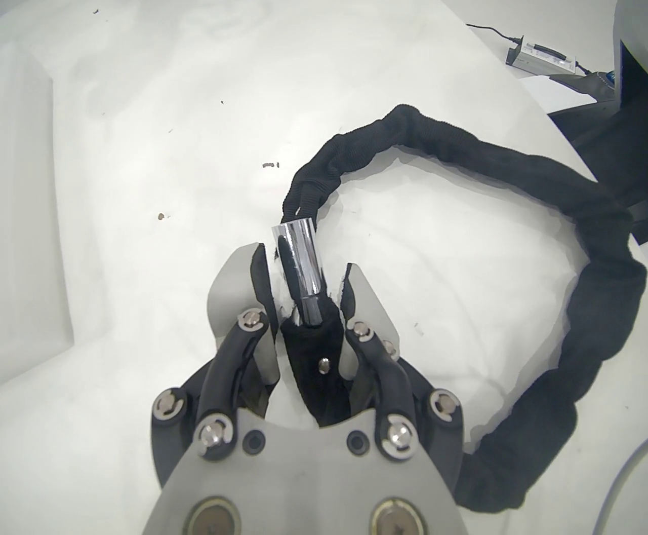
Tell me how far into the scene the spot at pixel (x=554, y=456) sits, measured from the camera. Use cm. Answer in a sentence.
From the viewpoint of this photo, the spot at pixel (x=554, y=456) is 8.7 centimetres away.

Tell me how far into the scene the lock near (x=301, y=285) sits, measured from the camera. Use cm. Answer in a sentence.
From the viewpoint of this photo, the lock near (x=301, y=285) is 11.5 centimetres away.

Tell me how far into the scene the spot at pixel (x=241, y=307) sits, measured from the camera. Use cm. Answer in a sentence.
From the viewpoint of this photo, the spot at pixel (x=241, y=307) is 9.6 centimetres away.

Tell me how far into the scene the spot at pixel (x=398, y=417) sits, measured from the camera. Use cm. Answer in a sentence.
From the viewpoint of this photo, the spot at pixel (x=398, y=417) is 6.2 centimetres away.

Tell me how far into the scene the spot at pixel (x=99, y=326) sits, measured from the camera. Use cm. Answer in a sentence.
From the viewpoint of this photo, the spot at pixel (x=99, y=326) is 13.9 centimetres away.

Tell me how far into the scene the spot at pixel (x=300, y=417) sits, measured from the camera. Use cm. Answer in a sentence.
From the viewpoint of this photo, the spot at pixel (x=300, y=417) is 11.7 centimetres away.

